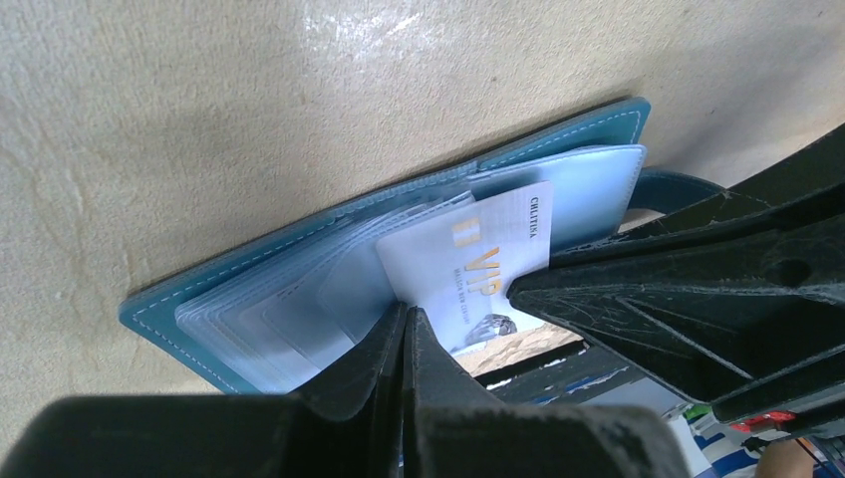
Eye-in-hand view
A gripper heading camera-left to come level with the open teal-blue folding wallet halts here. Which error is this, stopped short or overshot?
overshot
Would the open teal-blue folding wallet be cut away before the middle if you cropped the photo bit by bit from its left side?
no
